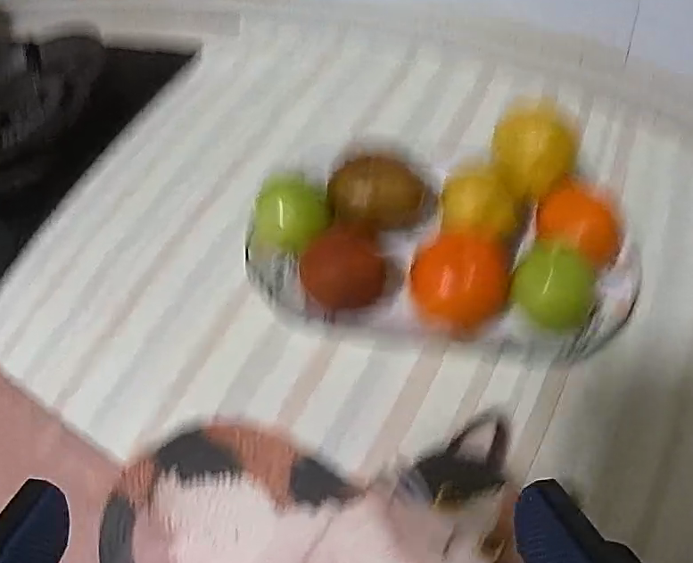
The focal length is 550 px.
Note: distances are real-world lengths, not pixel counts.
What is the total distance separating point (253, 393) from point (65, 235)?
24.9cm

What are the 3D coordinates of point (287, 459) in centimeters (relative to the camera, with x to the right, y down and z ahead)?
(-3.6, 11.1, 32.8)

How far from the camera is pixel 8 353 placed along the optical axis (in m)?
0.393

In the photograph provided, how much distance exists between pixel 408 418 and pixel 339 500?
0.067 meters

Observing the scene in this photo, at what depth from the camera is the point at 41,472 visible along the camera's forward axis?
336 mm

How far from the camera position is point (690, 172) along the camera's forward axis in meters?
0.415

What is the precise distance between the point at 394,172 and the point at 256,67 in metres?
0.270

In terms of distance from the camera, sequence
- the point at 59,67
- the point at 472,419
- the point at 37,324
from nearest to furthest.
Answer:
the point at 472,419 < the point at 37,324 < the point at 59,67

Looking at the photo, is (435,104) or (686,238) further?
(435,104)

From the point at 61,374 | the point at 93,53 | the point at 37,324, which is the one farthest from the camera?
the point at 93,53

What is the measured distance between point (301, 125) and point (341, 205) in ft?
0.519

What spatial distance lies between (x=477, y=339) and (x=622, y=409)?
0.362 ft

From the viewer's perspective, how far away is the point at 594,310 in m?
0.343

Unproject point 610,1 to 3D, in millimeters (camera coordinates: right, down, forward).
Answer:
(231, -242, 387)

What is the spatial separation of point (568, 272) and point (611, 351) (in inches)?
3.16

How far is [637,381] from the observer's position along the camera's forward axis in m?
0.327

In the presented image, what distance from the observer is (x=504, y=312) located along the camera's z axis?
1.164 ft

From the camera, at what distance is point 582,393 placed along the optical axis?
1.078 feet

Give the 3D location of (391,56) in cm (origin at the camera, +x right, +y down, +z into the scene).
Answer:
(5.0, -23.0, 52.8)

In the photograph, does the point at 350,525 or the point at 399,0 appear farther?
the point at 399,0

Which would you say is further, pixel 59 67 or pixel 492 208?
pixel 59 67

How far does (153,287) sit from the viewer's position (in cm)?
40.9

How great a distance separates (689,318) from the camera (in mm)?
345
